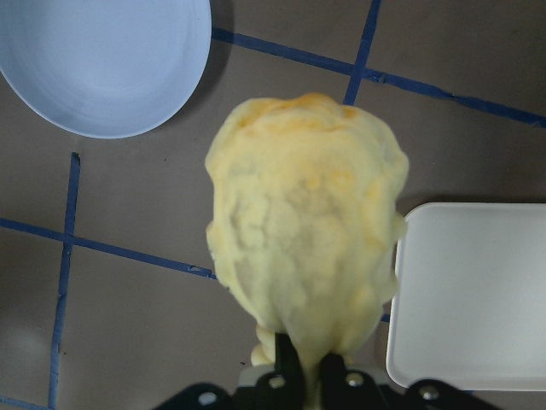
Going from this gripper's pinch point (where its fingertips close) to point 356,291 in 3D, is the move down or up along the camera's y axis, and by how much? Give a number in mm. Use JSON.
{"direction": "up", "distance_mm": 27}

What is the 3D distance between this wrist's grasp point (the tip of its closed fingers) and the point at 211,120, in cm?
27.0

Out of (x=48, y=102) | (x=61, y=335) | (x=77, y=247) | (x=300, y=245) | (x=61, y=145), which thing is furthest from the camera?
(x=61, y=335)

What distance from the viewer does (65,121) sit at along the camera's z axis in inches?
14.40

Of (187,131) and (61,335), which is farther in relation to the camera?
(61,335)

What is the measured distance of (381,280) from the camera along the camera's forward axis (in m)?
0.149

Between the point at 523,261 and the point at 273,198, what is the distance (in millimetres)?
373

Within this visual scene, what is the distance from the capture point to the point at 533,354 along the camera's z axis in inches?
17.14

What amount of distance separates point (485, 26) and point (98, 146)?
14.74 inches

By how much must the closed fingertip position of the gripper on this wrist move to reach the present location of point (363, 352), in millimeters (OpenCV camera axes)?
(87, 108, 286)

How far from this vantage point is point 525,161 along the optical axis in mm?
378

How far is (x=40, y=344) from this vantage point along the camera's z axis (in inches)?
18.22

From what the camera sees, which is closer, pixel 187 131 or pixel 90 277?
pixel 187 131

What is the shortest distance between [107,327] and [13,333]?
0.377 ft

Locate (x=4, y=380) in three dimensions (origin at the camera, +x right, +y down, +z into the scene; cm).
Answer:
(-33.0, 21.4, 48.1)

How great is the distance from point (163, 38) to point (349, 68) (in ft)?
0.558

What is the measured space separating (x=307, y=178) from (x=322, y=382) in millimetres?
66

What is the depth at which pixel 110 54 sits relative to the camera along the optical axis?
363 millimetres

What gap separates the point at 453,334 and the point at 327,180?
1.223ft

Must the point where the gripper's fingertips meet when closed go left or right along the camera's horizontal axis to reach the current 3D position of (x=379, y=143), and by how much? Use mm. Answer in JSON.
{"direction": "right", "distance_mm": 28}

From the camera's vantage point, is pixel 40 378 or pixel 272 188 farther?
pixel 40 378

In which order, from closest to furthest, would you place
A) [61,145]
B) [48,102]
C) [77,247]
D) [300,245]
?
[300,245] → [48,102] → [61,145] → [77,247]

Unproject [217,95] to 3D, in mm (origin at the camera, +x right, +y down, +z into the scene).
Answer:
(-53, -103, 374)

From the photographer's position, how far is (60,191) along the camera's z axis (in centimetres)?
40.8

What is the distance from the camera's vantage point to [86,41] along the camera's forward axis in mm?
360

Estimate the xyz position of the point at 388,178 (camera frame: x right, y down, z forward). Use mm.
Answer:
(43, -10, 152)

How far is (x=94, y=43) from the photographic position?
14.19 inches
